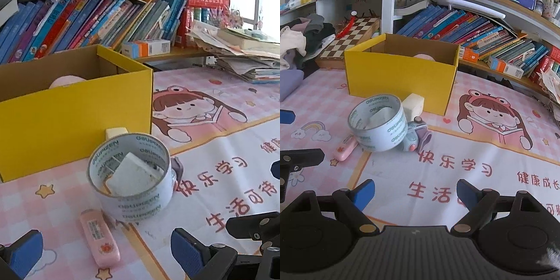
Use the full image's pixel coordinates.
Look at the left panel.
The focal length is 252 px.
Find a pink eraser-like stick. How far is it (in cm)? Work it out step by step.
Pixel: (101, 238)
Endpoints: (87, 243), (110, 233)
Span in the image = sqrt((110 - 87)**2 + (243 - 233)**2) = 25 px
Actual span ~ 2.5 cm
Depth = focal length * actual span / span in the image = 252 * 2.5 / 25 = 25.2 cm
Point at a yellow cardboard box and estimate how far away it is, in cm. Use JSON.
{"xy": [60, 121], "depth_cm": 31.5}
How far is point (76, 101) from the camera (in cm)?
30.6
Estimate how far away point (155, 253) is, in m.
0.242
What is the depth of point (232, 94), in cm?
53.6
